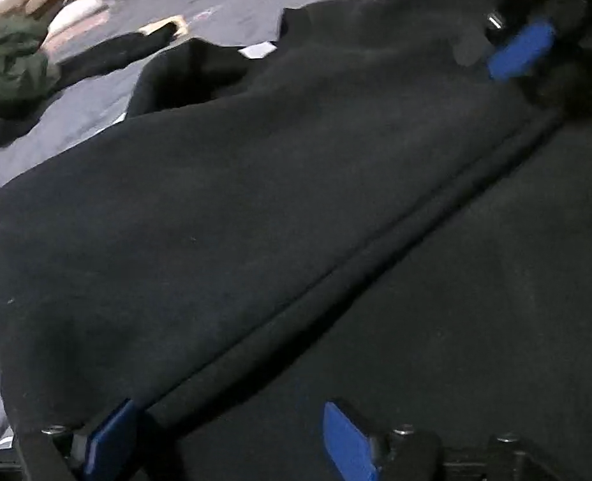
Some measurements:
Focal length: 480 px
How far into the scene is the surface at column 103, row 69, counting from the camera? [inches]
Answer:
Roughly 23.9 in.
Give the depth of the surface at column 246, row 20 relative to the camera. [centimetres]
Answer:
Roughly 58.6 cm.
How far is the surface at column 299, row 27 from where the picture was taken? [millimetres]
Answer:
Roughly 398 mm.
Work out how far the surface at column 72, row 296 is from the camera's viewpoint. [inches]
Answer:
Roughly 6.9 in.
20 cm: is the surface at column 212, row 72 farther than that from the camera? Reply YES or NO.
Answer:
YES.
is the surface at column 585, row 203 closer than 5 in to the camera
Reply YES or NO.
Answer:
NO.
